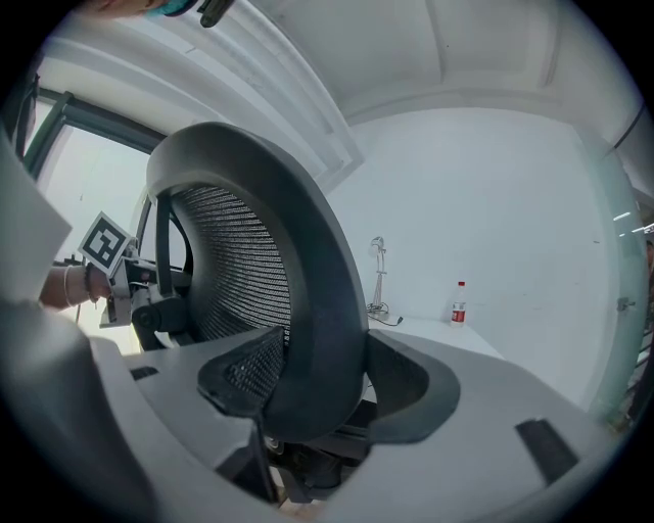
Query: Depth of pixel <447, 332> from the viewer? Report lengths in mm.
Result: about 547 millimeters
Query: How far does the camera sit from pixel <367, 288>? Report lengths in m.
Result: about 0.946 meters
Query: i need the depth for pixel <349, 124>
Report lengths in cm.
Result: about 123.7 centimeters
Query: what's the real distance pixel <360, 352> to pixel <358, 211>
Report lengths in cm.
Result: about 106.4 centimeters
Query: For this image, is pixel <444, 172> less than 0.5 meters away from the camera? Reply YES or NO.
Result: NO
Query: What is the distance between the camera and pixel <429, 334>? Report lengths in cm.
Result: about 55.1 centimeters
